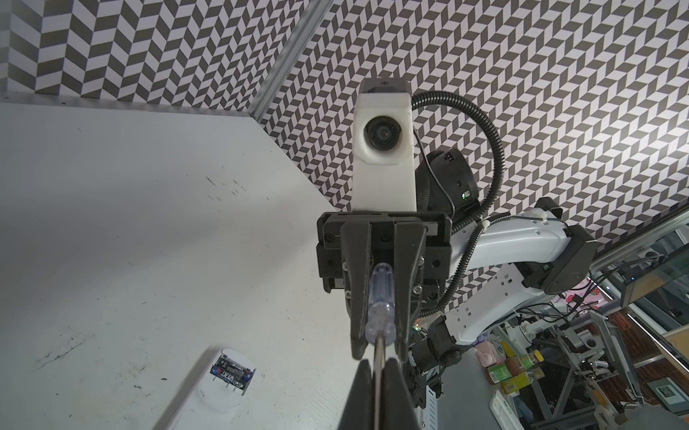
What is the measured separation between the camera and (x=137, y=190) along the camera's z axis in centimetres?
35.5

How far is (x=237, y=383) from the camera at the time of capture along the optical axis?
0.30 m

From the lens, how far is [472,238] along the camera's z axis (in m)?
0.29

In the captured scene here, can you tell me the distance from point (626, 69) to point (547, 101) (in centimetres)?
15.1

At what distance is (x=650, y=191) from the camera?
60.7 cm

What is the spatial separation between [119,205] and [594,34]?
925mm

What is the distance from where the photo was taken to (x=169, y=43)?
1.367ft

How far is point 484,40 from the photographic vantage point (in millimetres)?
563

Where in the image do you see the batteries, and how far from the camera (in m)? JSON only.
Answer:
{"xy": [232, 372], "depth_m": 0.303}

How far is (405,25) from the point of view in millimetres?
589

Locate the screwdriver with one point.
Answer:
[380,297]

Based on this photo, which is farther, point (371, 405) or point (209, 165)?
point (209, 165)

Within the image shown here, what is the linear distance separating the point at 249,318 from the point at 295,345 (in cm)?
8.5

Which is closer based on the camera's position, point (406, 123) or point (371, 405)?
point (371, 405)

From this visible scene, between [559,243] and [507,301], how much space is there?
147mm

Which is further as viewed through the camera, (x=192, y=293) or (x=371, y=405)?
(x=192, y=293)

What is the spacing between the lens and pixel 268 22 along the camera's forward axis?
0.54m

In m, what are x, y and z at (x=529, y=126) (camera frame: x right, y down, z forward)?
(0.409, -0.251, 0.609)

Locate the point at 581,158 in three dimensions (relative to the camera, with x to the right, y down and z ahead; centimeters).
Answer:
(54.2, -17.8, 61.1)
